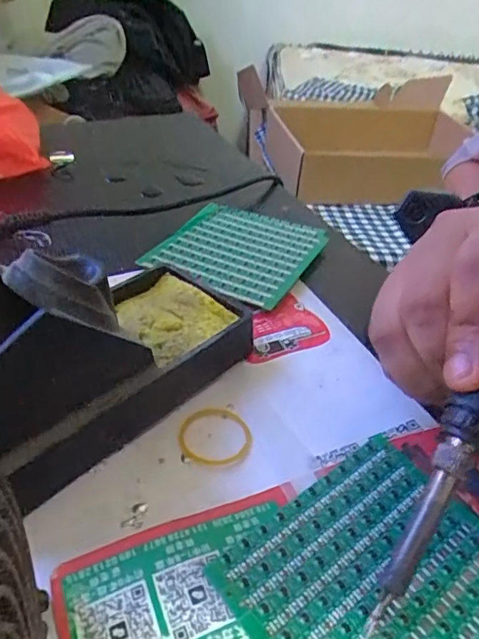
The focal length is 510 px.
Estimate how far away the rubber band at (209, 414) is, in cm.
22.6
